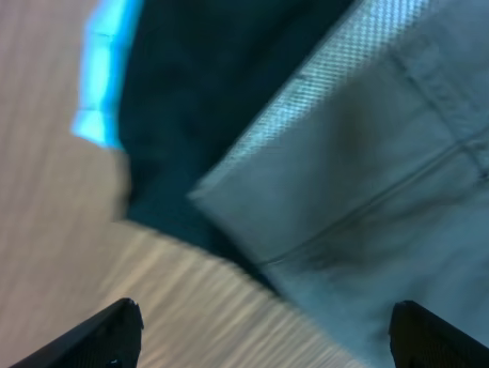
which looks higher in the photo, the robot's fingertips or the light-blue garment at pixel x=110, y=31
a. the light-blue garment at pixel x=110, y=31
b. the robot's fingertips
a. the light-blue garment at pixel x=110, y=31

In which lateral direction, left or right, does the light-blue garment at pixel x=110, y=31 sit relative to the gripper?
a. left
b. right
a. left

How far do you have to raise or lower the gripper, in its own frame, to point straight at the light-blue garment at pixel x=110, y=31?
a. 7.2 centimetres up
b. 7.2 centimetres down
a. 7.2 centimetres up

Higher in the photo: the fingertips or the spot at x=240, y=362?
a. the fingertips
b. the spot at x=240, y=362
a. the fingertips

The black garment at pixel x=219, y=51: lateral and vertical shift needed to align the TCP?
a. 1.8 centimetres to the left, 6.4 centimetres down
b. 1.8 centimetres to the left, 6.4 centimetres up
b. 1.8 centimetres to the left, 6.4 centimetres up

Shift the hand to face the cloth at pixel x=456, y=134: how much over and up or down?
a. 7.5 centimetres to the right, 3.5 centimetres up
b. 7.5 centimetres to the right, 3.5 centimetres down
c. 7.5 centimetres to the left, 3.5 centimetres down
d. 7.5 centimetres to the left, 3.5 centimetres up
a. 7.5 centimetres to the right, 3.5 centimetres up

